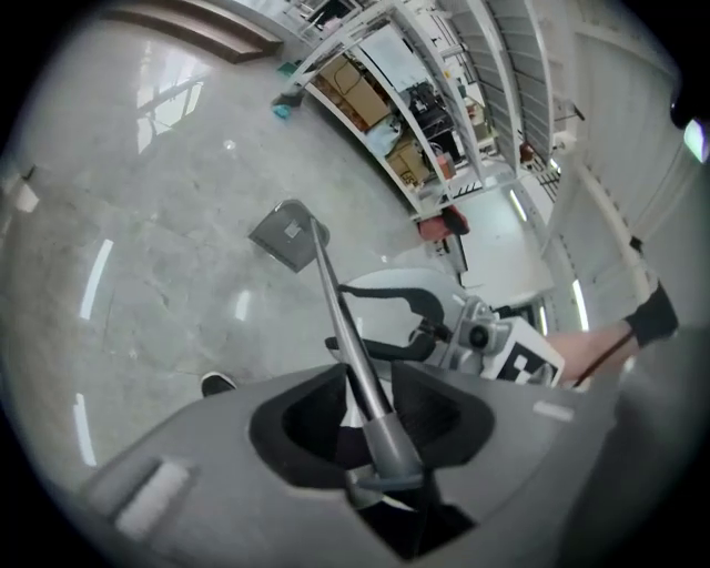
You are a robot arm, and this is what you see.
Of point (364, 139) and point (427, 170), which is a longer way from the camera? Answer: point (427, 170)
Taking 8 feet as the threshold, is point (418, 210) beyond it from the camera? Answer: no
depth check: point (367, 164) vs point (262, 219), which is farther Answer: point (367, 164)
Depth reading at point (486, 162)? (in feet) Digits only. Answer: 4.7
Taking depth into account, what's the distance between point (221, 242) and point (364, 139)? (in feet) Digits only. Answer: 4.2
